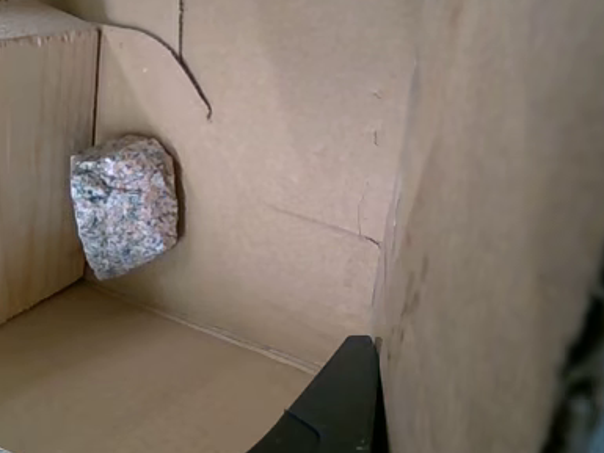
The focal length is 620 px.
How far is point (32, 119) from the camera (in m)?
0.220
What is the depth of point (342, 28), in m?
0.196
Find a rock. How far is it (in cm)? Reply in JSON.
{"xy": [123, 193], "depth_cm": 23.7}
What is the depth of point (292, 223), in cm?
23.3
